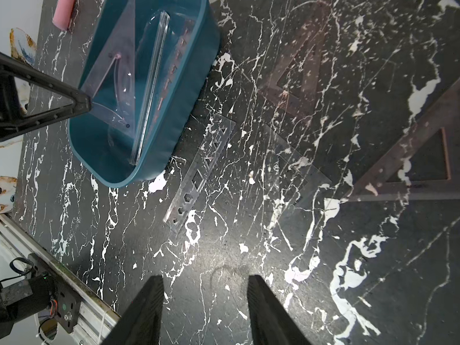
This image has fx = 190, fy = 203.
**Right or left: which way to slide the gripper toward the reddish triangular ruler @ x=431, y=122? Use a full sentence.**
To reach the reddish triangular ruler @ x=431, y=122, the hand has to go right.

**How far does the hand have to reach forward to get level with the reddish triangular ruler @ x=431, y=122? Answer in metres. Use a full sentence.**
The approach depth from the fingertips to the reddish triangular ruler @ x=431, y=122 is about 0.099 m.

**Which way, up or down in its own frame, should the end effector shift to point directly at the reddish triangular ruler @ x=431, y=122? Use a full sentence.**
In the tool frame, the vertical direction toward the reddish triangular ruler @ x=431, y=122 is up.

